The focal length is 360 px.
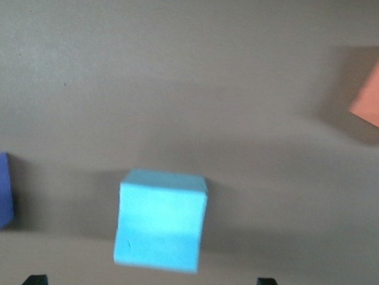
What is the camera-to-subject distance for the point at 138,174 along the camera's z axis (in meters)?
0.291

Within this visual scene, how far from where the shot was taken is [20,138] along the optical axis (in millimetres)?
310

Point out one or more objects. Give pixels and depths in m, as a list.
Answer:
- block (160, 220): 0.255 m

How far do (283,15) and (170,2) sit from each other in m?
0.094

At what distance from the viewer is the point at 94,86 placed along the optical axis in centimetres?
30.5

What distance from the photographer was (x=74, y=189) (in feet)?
1.033

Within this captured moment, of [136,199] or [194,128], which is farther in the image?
[194,128]

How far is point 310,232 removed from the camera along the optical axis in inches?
12.51

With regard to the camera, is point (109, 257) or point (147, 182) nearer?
point (147, 182)

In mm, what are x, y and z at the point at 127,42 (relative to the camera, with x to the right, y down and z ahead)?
(-52, -84, 301)

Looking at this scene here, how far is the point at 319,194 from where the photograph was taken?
0.314m

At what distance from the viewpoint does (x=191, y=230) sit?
255 millimetres

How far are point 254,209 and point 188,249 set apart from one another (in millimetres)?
85

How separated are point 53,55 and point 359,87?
10.28 inches

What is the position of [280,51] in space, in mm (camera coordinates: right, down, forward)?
(76, -76, 301)

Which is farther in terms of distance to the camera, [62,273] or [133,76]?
[62,273]

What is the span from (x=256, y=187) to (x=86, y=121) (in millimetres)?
160

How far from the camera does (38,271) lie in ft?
1.064
